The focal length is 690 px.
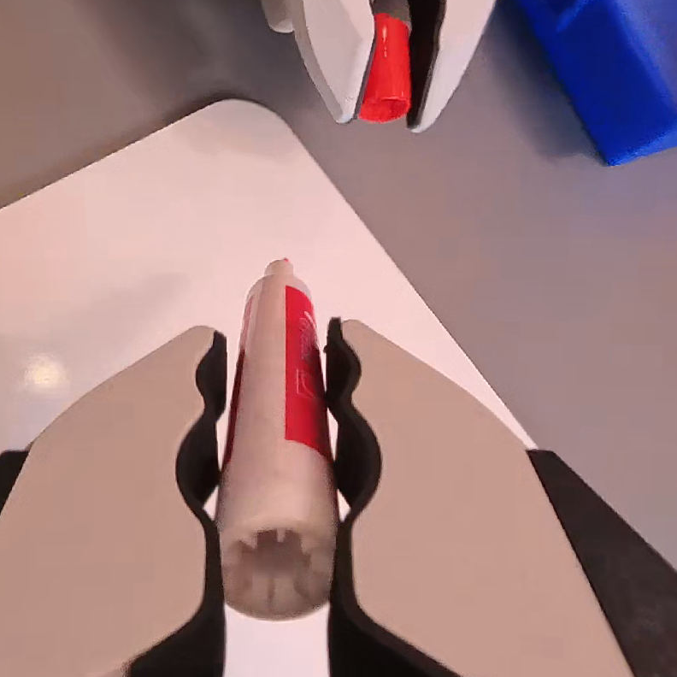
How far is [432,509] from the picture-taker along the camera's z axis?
8.5cm

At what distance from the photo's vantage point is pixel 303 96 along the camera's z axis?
27.7cm

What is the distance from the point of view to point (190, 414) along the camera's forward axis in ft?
0.33

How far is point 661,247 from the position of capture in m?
0.32
